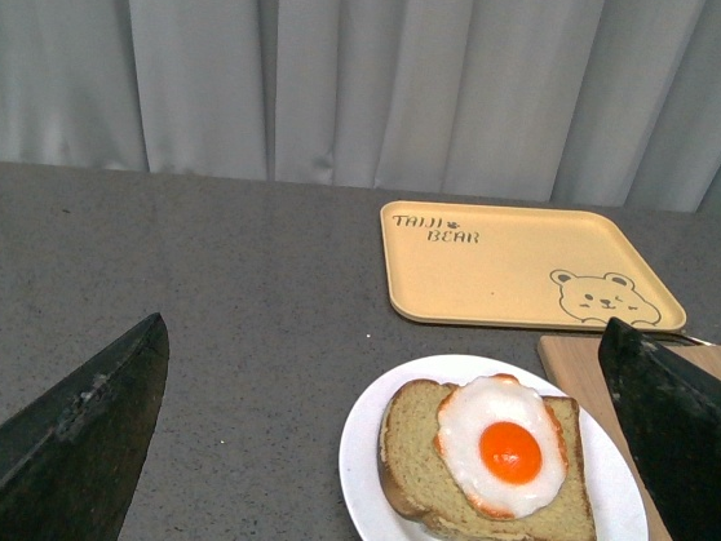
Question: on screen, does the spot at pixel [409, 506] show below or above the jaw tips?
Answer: below

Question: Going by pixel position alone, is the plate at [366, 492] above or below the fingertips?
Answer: below

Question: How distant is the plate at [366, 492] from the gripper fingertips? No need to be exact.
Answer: roughly 11 in

